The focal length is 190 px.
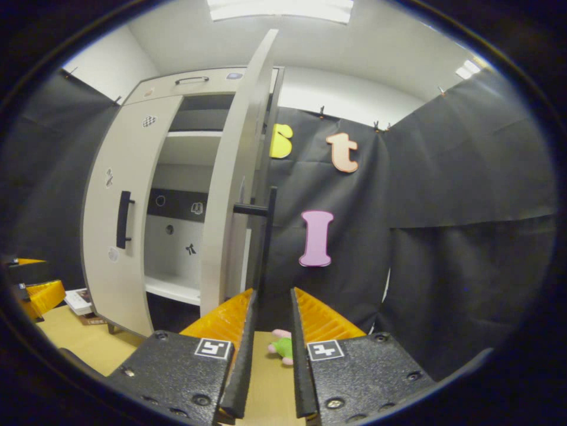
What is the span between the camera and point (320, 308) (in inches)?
4.01

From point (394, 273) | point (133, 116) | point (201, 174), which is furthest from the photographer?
point (394, 273)

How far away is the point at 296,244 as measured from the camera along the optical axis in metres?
0.89

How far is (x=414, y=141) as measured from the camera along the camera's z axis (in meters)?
0.75

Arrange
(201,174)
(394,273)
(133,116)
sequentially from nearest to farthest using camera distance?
1. (133,116)
2. (201,174)
3. (394,273)

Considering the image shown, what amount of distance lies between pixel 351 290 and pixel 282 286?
1.257 feet

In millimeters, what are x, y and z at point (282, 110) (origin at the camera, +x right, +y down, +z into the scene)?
(2, -679, 958)

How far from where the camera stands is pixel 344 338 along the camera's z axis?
0.223ft

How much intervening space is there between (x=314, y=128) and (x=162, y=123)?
2.760 ft

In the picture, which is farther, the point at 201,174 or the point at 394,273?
the point at 394,273

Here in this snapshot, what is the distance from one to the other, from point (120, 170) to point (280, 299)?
913 millimetres

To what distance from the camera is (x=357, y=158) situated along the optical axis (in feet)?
3.22

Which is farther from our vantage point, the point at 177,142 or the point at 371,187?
the point at 371,187

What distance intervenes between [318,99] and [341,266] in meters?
1.17

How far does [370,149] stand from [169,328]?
4.583 feet

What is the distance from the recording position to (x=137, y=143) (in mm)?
354

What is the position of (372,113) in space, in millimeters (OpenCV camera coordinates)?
(626, -776, 1038)

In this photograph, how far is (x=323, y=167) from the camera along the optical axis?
0.94 meters

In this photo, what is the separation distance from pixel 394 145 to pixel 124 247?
1.30m

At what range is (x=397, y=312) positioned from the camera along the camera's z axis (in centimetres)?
74.9

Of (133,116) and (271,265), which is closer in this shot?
(133,116)

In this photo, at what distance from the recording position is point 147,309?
13.43 inches

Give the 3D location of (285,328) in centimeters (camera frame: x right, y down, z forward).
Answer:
(1.9, 71.0, 85.9)
